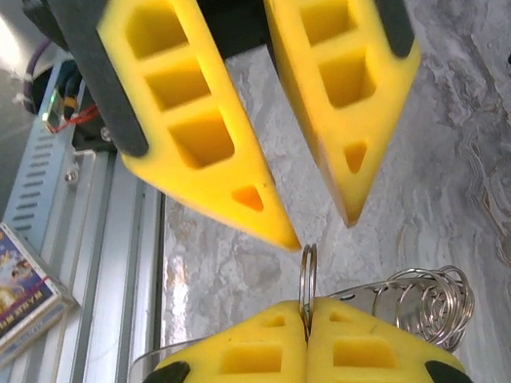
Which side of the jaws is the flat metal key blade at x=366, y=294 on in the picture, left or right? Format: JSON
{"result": "right"}
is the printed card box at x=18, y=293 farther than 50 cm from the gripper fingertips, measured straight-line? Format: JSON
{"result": false}
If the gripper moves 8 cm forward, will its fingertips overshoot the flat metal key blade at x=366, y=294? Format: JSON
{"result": false}
